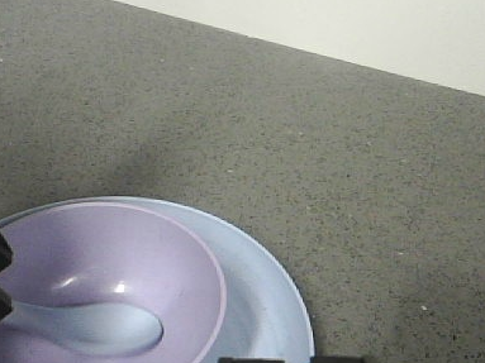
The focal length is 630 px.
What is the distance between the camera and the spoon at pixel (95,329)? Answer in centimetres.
34.3
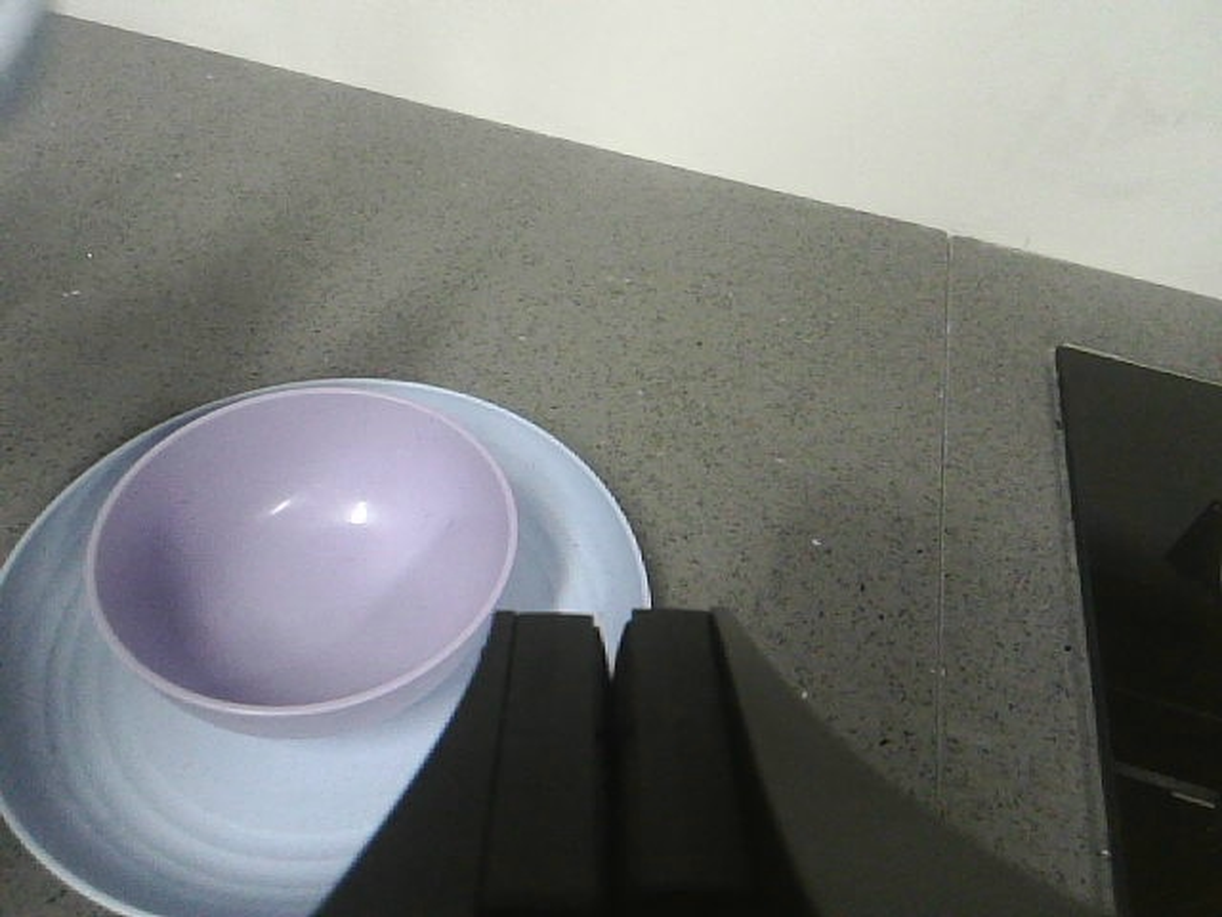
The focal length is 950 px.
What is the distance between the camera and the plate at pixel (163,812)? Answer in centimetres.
28.9
